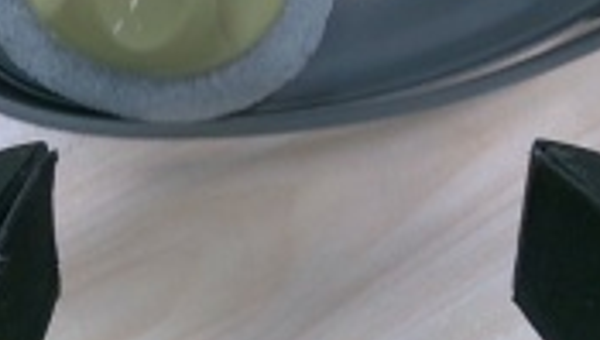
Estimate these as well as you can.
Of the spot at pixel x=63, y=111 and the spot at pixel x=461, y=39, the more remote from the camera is the spot at pixel x=461, y=39.
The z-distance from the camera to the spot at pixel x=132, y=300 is 19.0 cm.
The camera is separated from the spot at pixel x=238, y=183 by 19.1 cm.
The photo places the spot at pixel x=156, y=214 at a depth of 18.8 cm.
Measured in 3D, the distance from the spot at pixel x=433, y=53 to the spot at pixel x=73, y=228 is 10.3 cm.
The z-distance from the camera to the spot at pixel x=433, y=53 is 19.6 cm.
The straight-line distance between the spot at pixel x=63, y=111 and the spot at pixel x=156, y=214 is 5.0 cm.
